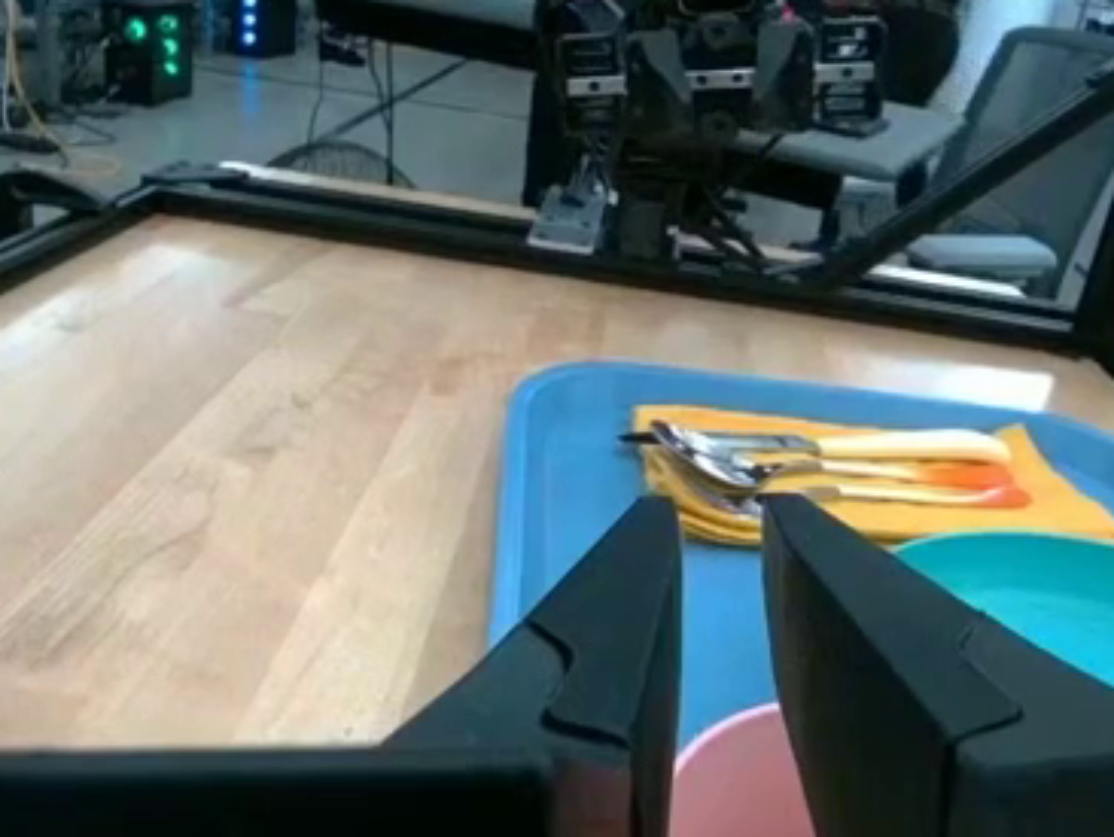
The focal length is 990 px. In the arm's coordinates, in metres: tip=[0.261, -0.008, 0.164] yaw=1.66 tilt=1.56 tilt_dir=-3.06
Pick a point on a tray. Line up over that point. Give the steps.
Tray: pixel (573, 482)
Where the gripper would land: below the picture
Offset right in the picture ≈ -0.006 m
Offset up in the picture ≈ 0.320 m
Picture right, in the arm's axes = (cos(yaw), sin(yaw)) = (cos(1.66), sin(1.66)) = (-0.089, 0.996)
Picture up, in the arm's axes = (-sin(yaw), cos(yaw)) = (-0.996, -0.089)
Move = offset right · picture right + offset up · picture up = -0.006 · (-0.089, 0.996) + 0.320 · (-0.996, -0.089) = (-0.318, -0.034) m
Goal = tip + move = (0.261, -0.008) + (-0.318, -0.034) = (-0.057, -0.042) m
Distance to move = √((-0.318)² + (-0.034)²) = 0.320 m
Lined up before the move (within 0.02 m)? 0.320 ≥ 0.02, so no
